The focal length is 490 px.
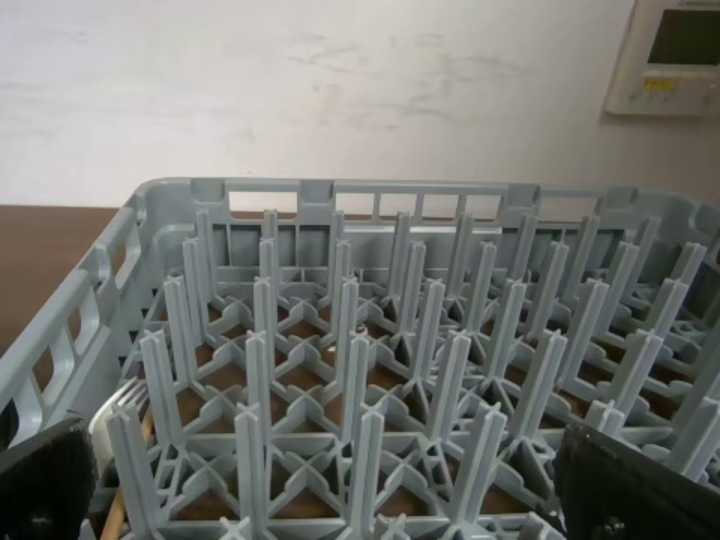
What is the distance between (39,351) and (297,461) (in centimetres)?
14.6

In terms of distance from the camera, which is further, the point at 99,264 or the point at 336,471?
the point at 99,264

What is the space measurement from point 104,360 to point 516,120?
1.705 feet

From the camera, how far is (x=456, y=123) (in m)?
0.593

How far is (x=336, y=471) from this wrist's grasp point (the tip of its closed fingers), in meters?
0.196

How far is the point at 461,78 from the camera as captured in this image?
568mm

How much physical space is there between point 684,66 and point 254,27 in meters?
0.494

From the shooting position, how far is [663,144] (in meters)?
0.632

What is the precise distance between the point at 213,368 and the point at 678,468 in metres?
0.296

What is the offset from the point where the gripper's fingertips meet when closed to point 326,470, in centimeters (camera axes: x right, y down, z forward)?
(-1.2, 7.9, 18.1)

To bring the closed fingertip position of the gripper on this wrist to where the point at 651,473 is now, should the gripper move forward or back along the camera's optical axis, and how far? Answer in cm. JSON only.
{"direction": "back", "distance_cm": 2.0}

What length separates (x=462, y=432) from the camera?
308 millimetres

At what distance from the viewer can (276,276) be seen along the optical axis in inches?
16.77

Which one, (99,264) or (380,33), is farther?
(380,33)

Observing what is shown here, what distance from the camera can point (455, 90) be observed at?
1.885 ft

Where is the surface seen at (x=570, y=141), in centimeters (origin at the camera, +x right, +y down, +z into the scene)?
(25.9, -15.8, 61.8)

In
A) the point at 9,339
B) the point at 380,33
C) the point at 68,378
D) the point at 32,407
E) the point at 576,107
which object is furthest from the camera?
the point at 576,107

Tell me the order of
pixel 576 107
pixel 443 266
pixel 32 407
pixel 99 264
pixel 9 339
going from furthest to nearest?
pixel 576 107
pixel 443 266
pixel 9 339
pixel 99 264
pixel 32 407

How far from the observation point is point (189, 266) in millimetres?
389

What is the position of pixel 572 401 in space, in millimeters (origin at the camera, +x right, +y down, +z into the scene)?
(148, 92, 352)

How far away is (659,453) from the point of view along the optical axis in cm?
30.6

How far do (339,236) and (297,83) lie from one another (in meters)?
0.222

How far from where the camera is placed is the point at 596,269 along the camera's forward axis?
48.7 cm

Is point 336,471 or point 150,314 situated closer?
point 336,471

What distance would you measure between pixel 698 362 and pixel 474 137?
0.340 meters

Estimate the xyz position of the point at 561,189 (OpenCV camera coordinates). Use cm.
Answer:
(18.3, -7.3, 45.6)

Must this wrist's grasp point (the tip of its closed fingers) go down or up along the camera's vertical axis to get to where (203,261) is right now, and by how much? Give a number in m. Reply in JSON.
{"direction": "up", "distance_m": 0.042}
